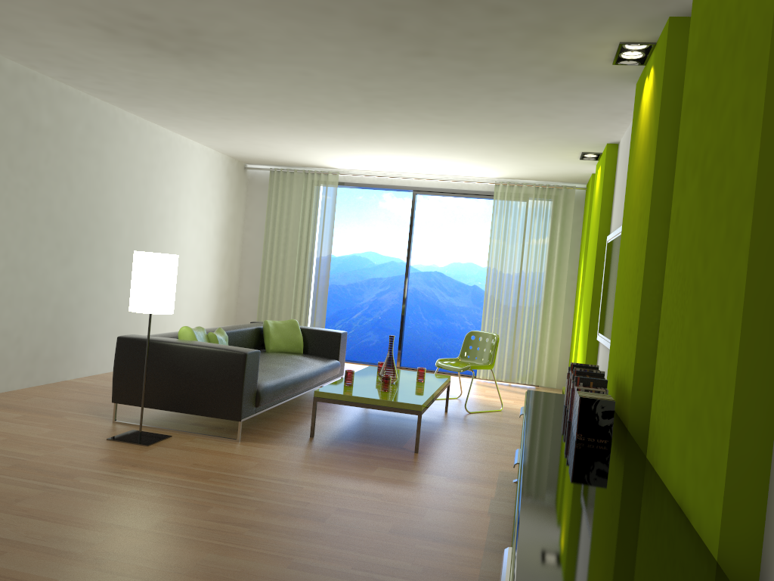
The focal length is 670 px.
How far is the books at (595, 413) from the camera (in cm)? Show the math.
Opposite edges: (591, 396), (591, 436)
True size ≈ 18.4 cm
Apparent size = 436 - 396 = 40 px
Depth = focal length · true size / apparent size = 670 · 18.4 / 40 = 308.2 cm
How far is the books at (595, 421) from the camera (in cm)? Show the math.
Opposite edges: (596, 398), (596, 440)
True size ≈ 18.5 cm
Apparent size = 440 - 398 = 42 px
Depth = focal length · true size / apparent size = 670 · 18.5 / 42 = 295.1 cm
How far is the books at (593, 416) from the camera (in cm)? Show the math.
Opposite edges: (591, 397), (591, 437)
True size ≈ 17.9 cm
Apparent size = 437 - 397 = 40 px
Depth = focal length · true size / apparent size = 670 · 17.9 / 40 = 299.8 cm
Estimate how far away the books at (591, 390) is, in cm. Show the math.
Opposite edges: (566, 418), (607, 391)
True size ≈ 24.6 cm
Apparent size = √((607 - 566)² + (418 - 391)²) = 49 px
Depth = focal length · true size / apparent size = 670 · 24.6 / 49 = 336.4 cm
